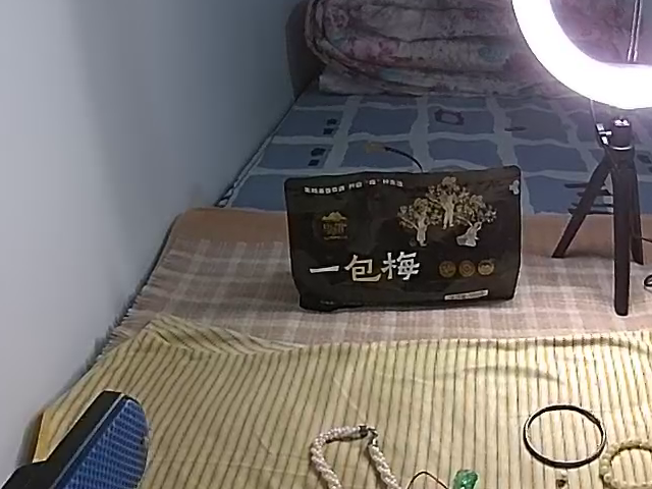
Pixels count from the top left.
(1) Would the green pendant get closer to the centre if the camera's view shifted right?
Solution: yes
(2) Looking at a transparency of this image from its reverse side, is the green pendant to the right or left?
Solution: left
